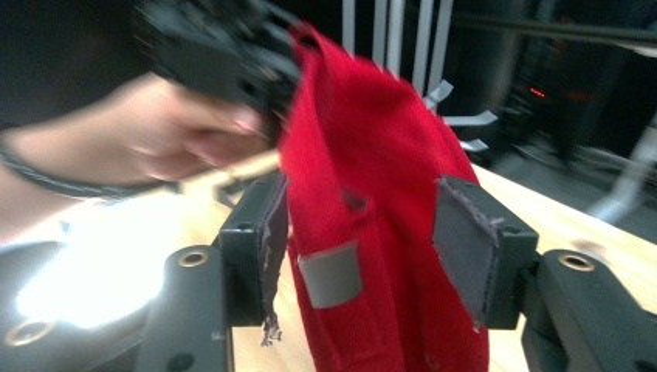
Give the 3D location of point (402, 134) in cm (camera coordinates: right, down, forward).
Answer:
(3.2, -2.2, 14.6)

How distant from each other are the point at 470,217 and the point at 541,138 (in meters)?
2.409

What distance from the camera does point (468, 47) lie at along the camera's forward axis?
159.2 centimetres

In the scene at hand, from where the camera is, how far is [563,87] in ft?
5.914

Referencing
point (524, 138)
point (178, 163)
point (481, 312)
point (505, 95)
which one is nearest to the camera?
point (481, 312)

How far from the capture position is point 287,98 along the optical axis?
0.159 metres

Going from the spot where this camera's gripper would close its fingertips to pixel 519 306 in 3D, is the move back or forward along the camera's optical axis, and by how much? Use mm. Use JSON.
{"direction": "back", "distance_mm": 39}

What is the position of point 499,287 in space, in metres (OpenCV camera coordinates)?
(0.037, 0.022, 0.072)

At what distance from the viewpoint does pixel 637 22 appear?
123.8 centimetres

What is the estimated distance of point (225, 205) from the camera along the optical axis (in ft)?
1.877

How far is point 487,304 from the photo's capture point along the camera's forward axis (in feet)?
0.245

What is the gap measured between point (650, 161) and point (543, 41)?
81.0 centimetres

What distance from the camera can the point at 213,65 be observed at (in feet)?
0.525

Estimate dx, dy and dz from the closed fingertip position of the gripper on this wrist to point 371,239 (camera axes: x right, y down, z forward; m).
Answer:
(0.007, 0.013, 0.008)

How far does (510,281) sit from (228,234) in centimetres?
6.1

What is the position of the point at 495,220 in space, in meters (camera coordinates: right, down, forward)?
(0.036, 0.008, 0.072)

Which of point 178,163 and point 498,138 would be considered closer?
point 178,163

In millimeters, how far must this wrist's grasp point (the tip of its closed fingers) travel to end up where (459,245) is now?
37

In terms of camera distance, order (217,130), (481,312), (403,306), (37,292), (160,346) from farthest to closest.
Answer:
(37,292) → (217,130) → (403,306) → (481,312) → (160,346)

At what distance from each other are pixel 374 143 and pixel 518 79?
2093mm

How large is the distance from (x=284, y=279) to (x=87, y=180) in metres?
0.267

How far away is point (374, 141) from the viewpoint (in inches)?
5.91

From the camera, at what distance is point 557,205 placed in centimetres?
56.9

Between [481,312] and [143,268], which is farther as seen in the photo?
[143,268]

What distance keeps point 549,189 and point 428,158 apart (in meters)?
1.852

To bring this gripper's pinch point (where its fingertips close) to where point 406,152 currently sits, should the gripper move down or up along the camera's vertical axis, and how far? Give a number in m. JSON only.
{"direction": "up", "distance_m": 0.021}

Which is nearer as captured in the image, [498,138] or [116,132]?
[116,132]
